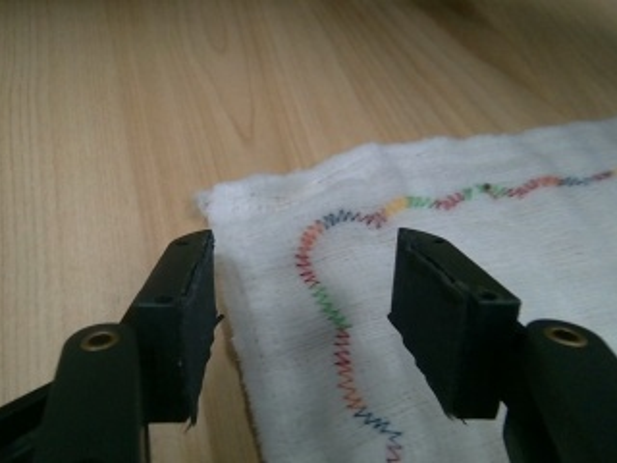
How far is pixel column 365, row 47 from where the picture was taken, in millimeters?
188 mm
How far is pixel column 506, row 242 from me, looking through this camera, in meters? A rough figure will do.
0.15 m
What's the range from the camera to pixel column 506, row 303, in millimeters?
69 mm
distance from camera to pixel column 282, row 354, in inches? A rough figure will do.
5 in
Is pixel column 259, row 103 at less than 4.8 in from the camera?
no
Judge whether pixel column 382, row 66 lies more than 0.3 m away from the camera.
no
